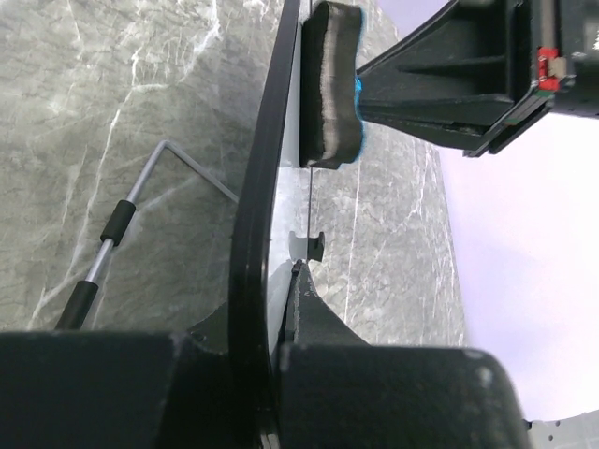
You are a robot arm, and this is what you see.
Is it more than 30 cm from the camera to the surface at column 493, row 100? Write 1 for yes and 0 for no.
0
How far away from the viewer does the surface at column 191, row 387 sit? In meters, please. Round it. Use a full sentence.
The camera sees the surface at column 191, row 387 at a depth of 0.04 m.
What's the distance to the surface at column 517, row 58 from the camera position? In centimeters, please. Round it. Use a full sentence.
The surface at column 517, row 58 sits 16 cm from the camera.
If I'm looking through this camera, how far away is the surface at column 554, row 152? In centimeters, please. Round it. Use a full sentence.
In camera coordinates, the surface at column 554, row 152 has a depth of 72 cm.
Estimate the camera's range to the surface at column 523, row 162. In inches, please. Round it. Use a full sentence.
Seen from the camera, the surface at column 523, row 162 lies at a depth of 30 in.
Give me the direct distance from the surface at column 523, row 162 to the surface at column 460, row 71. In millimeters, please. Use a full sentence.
Going straight from the surface at column 523, row 162 to the surface at column 460, row 71 covers 705 mm.
